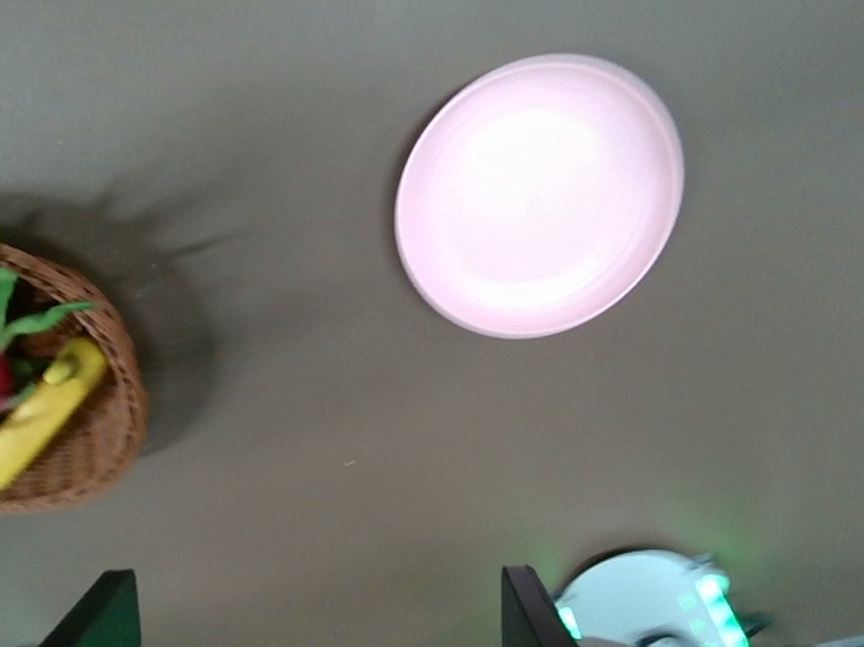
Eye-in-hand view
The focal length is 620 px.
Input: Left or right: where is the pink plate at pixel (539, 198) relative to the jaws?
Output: right
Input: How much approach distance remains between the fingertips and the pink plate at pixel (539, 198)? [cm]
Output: 29.4 centimetres
